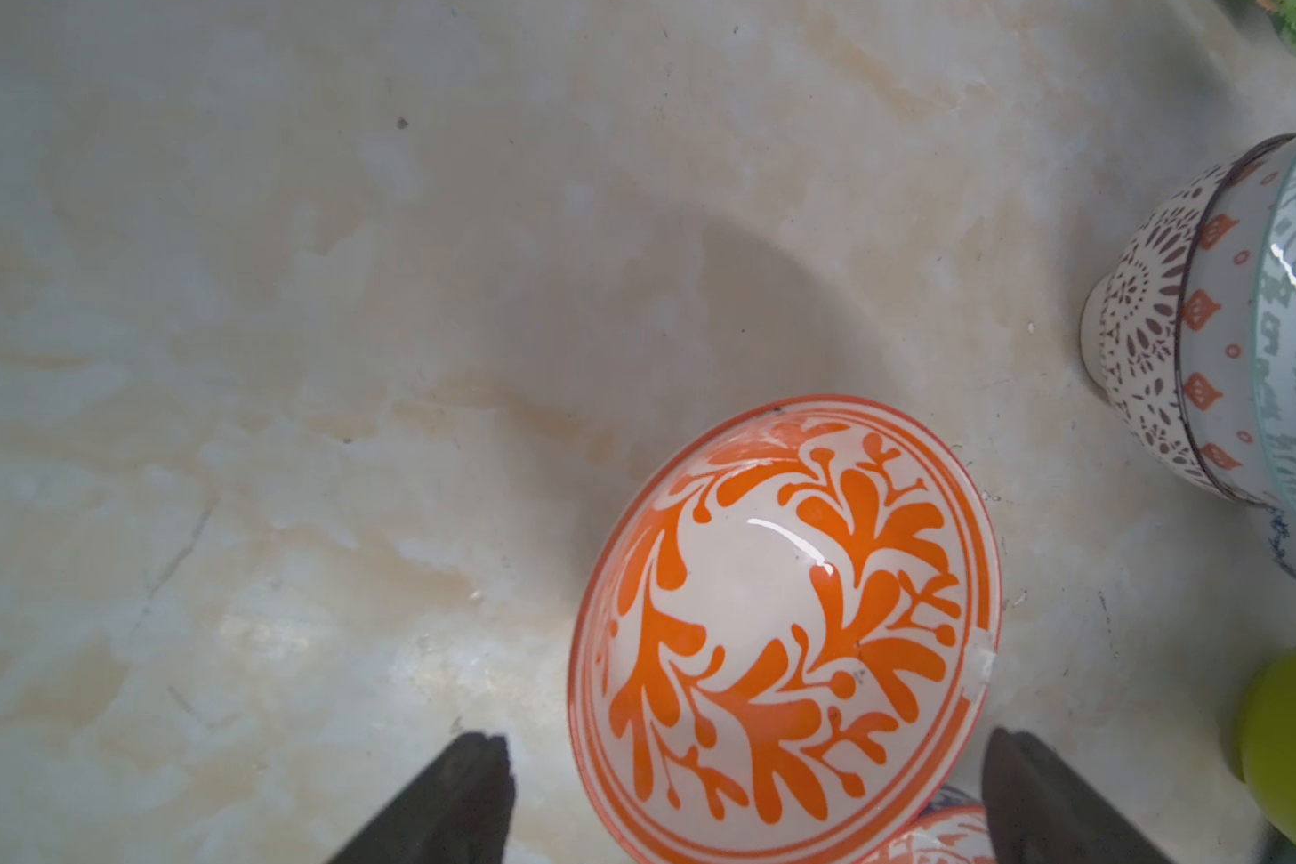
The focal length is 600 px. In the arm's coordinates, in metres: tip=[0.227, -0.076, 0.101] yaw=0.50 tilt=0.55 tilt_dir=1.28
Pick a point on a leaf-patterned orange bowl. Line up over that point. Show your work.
Leaf-patterned orange bowl: pixel (783, 639)
Spot straight below the gripper: (601, 555)
Offset right in the image: about 0.052 m
Offset up in the image: about -0.027 m
Image right, in the arm's axes = (cos(yaw), sin(yaw)) = (cos(0.50), sin(0.50)) = (0.878, 0.479)
Image up, in the arm's axes = (-sin(yaw), cos(yaw)) = (-0.479, 0.878)
Move = offset right * image right + offset up * image up = 0.052 * (0.878, 0.479) + (-0.027) * (-0.479, 0.878) = (0.059, 0.001) m
Target = tip + move = (0.227, -0.076) + (0.059, 0.001) = (0.286, -0.075) m
Distance to move = sqrt(0.059^2 + 0.001^2) = 0.059 m
Already lined up (within 0.02 m)? 0.059 >= 0.02, so no
